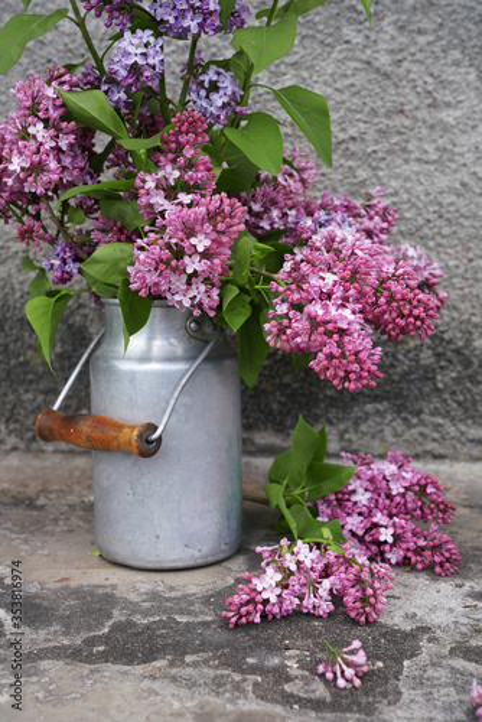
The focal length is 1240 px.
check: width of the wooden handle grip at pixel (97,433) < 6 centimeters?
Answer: yes
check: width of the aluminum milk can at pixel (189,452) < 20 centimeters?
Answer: yes
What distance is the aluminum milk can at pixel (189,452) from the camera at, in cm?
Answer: 100.7 centimeters
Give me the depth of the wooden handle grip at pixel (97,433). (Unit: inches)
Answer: 38.8 inches
